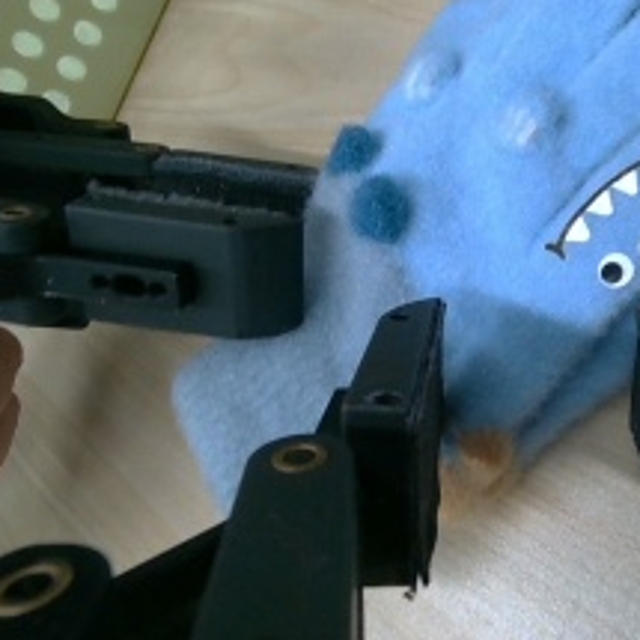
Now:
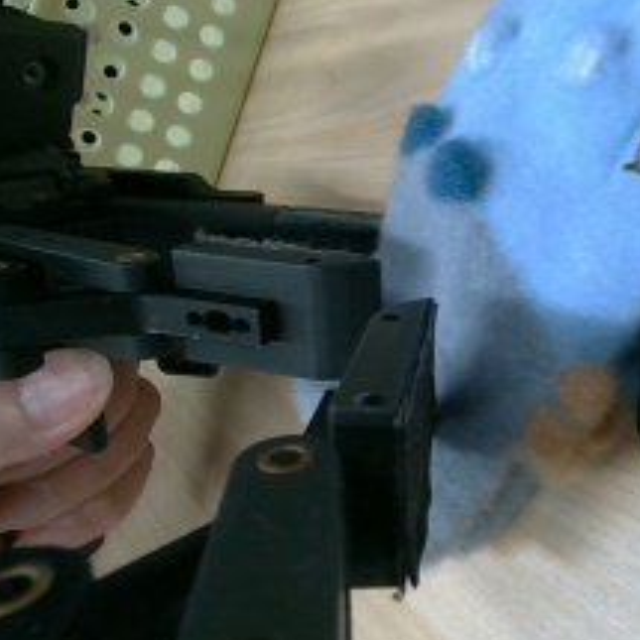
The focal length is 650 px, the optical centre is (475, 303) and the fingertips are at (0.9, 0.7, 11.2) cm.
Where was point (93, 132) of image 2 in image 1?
out of view
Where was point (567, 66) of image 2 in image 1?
[505, 127]
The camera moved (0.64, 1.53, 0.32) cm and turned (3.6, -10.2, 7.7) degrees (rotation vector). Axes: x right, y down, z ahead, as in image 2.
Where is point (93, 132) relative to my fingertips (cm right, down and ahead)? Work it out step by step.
Match in image 1: out of view, so can't triangulate
Depth ≈ 25.1 cm
Right of the camera ≈ -14.9 cm
Down from the camera ≈ -6.7 cm
Offset = (right, down, depth) − fingertips = (-14.9, -6.7, 25.1) − (0.9, 0.7, 11.2) = (-15.8, -7.4, 13.9) cm
Would closing now pinch that exact spot? no
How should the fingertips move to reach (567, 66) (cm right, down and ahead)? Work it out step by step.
Match in image 1: (505, 127)
Lens distortion: small
With the camera's turn undone = (505, 127) rotated by (-3.6, 10.2, -7.7) degrees = (600, 157)
Parallax in y = 157 − 66 = 91 px
Pixels from centre = 157 − 303 = -146 px
Depth = (focal length × move down − pixels from centre × move ahead) ÷ parallax = (650 × 1.53 − (-146) × 0.32) ÷ 91 = (994.5 − (-46.72)) ÷ 91 = 1041.22 ÷ 91 = 11.4 cm
Right of the camera = (x − centre x) × depth ÷ focal length = (567 − 475) × 11.4 ÷ 650 = 1.6 cm
Down from the camera = (y − centre y) × depth ÷ focal length = (66 − 303) × 11.4 ÷ 650 = -4.2 cm
Offset = (right, down, depth) − fingertips = (1.6, -4.2, 11.4) − (0.9, 0.7, 11.2) = (0.7, -4.9, 0.2) cm
Would closing now pinch that exact spot? no
